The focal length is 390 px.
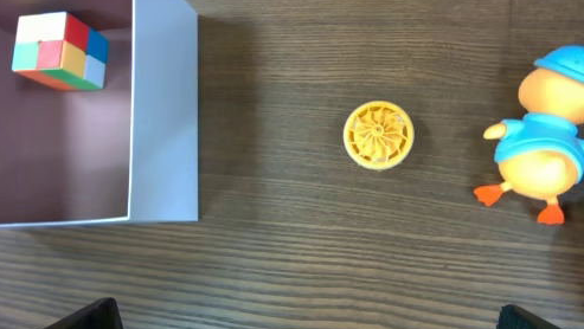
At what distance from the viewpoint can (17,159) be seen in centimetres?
36.4

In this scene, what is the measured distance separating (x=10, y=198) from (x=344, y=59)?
314mm

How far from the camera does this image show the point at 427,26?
30.9 cm

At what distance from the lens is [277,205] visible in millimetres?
318

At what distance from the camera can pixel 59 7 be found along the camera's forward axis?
13.25 inches

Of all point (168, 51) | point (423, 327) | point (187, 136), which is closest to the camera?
point (423, 327)

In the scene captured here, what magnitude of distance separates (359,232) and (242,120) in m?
0.138

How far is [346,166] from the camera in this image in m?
0.308

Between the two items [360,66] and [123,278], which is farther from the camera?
[123,278]

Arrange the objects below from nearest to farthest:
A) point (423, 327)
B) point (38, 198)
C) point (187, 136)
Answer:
point (423, 327)
point (187, 136)
point (38, 198)

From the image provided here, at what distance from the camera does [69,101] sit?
0.381 meters

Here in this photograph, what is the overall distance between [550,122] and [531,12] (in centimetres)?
10.4

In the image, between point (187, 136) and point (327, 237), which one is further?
point (187, 136)

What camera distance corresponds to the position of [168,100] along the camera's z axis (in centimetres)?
30.0

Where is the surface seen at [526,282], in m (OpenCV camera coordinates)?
(0.170, 0.085, 0.264)

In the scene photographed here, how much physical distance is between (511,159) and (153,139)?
24.4 cm

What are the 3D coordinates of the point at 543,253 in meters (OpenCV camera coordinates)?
(0.182, 0.065, 0.263)

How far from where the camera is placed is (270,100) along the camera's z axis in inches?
13.10

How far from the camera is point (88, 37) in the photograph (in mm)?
350

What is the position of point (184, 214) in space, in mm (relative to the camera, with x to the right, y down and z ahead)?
(-86, 41, 312)

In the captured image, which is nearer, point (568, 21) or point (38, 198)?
point (568, 21)

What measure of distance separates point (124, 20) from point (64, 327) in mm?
343

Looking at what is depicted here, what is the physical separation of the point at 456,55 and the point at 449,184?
103 millimetres
